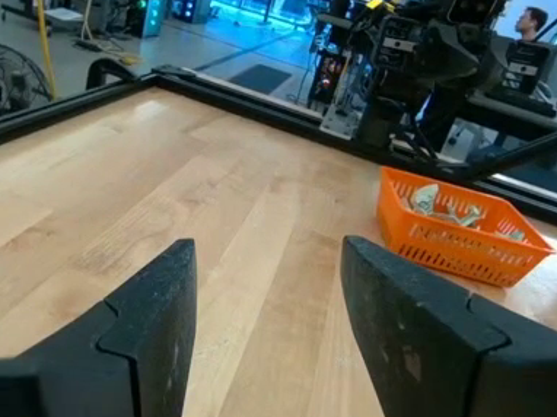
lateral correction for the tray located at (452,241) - right
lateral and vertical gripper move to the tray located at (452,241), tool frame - right 0.21 m; down 0.16 m
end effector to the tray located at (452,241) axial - 0.30 m
